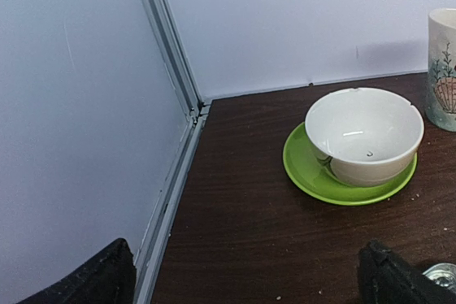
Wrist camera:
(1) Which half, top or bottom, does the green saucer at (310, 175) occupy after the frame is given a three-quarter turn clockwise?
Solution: top
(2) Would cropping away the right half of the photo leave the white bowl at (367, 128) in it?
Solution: no
